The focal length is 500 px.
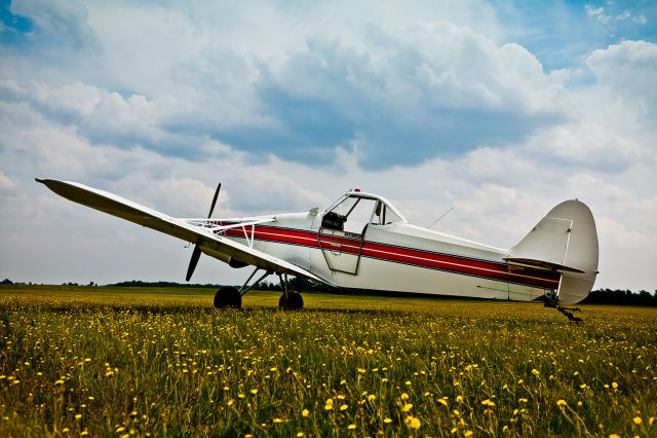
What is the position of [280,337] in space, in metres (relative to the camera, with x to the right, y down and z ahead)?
(-0.64, 1.59, 6.64)

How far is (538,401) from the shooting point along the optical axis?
11.9ft

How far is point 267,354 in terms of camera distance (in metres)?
5.18

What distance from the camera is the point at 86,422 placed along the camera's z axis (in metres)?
3.04

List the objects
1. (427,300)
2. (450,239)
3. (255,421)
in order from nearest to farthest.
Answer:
(255,421) < (450,239) < (427,300)

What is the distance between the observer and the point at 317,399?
3566 millimetres

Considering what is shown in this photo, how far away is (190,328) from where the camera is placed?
7293 millimetres

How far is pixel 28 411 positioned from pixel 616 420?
3639 millimetres

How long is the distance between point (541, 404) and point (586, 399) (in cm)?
35

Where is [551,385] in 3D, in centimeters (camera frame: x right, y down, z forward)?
(190, 141, 422)

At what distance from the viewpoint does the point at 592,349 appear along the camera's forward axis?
652 cm

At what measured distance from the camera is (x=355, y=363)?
474 cm

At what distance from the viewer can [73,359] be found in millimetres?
4578

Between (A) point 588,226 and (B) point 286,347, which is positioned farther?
(A) point 588,226

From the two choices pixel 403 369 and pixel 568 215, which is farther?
pixel 568 215

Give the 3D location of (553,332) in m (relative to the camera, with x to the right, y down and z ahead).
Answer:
(3.99, 2.01, 8.80)

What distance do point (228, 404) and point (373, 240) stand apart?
938cm

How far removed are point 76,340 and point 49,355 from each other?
0.86 m

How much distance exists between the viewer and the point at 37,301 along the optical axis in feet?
51.9

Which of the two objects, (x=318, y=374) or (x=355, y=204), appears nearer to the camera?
(x=318, y=374)

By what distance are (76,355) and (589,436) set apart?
4567 mm

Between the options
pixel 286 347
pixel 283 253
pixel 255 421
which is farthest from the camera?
pixel 283 253

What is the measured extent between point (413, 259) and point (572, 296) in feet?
12.1
